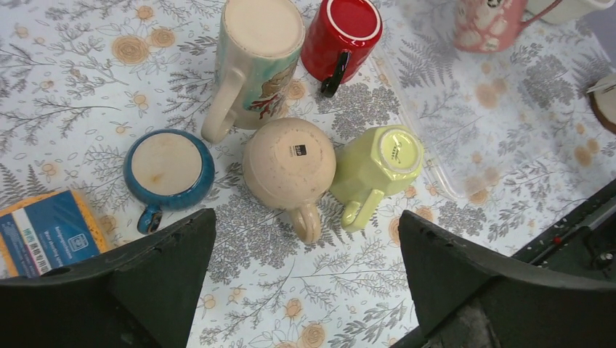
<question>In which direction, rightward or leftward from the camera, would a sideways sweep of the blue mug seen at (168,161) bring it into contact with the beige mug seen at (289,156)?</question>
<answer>rightward</answer>
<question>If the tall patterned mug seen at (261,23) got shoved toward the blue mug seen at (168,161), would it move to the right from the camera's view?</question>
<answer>no</answer>
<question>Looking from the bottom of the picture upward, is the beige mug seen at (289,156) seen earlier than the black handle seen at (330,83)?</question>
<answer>yes</answer>
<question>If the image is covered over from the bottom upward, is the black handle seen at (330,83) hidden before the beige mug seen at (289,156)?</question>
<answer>no</answer>
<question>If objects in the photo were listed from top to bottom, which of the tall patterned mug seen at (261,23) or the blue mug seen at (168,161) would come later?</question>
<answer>the blue mug</answer>
